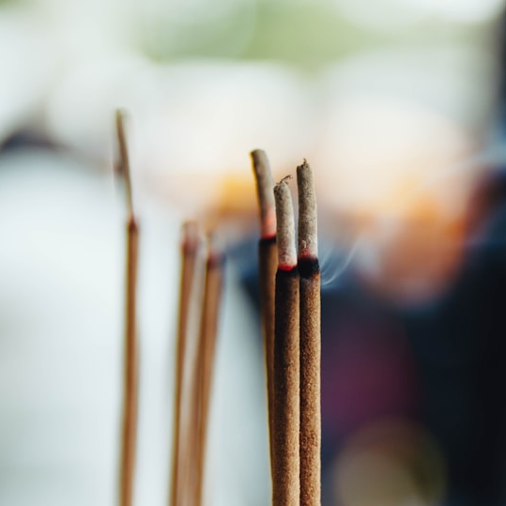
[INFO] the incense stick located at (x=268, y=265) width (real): 0.3 centimetres
